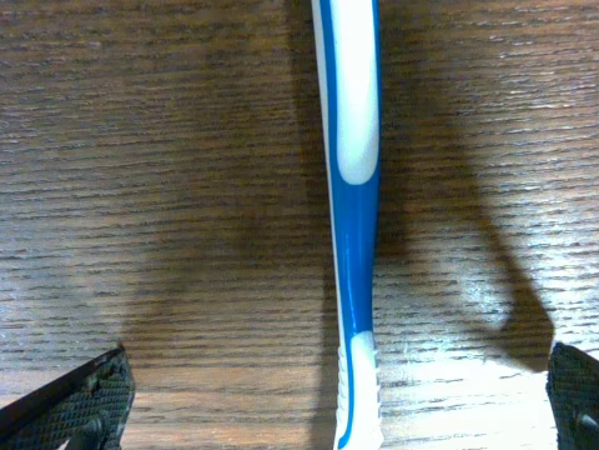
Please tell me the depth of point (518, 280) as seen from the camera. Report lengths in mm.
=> approximately 88 mm
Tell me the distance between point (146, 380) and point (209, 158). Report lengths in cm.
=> approximately 5.8 cm
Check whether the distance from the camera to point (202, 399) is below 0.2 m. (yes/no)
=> yes
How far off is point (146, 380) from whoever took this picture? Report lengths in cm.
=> approximately 10.1 cm
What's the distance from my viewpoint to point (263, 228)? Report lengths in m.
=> approximately 0.086 m
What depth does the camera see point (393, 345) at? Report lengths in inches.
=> approximately 3.8 in
